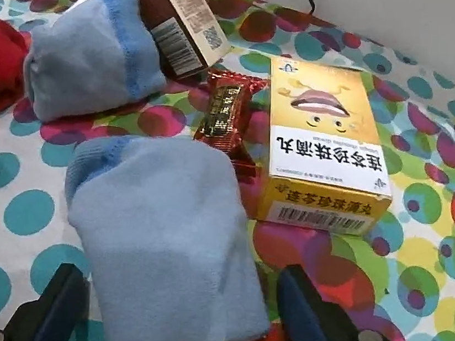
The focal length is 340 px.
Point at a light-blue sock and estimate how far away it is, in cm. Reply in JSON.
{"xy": [154, 208], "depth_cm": 10.3}
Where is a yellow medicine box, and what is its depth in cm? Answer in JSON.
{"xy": [326, 179], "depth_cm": 11.4}
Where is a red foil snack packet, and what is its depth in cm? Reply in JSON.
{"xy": [228, 113], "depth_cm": 14.9}
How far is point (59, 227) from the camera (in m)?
0.14
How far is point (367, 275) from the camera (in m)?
0.12
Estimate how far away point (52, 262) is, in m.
0.13
